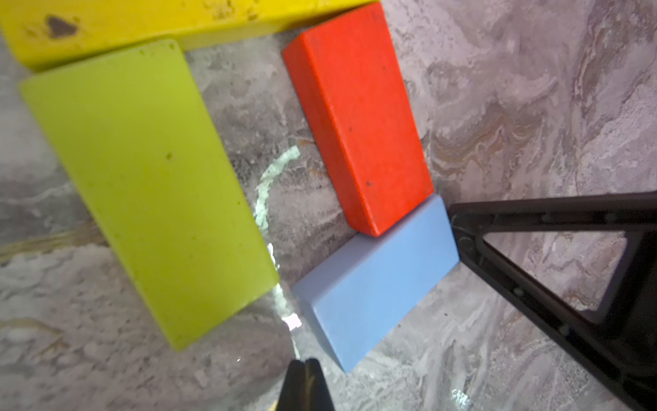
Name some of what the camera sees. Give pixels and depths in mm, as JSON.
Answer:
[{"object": "red block", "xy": [360, 118], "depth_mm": 86}, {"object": "lime green block", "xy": [148, 185], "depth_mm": 59}]

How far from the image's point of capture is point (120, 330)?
0.235 ft

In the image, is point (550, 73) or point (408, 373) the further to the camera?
point (550, 73)

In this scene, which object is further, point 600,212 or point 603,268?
point 603,268

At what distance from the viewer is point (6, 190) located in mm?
57

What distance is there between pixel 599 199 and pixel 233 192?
110mm

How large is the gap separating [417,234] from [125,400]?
0.324ft

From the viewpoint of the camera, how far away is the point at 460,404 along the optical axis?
6.16 inches

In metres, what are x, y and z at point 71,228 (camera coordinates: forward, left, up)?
(0.064, 0.061, -0.005)

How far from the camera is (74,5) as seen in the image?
5.0 centimetres

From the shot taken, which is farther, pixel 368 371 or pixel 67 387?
pixel 368 371

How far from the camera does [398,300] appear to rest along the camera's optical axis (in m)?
0.10

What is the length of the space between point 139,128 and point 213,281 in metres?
0.04

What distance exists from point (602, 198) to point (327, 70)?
0.09m

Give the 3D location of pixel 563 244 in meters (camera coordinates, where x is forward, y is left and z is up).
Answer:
(0.197, -0.146, -0.023)

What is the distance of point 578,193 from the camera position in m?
0.20

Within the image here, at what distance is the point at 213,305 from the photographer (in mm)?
69

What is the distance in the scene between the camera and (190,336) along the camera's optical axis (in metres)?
0.07
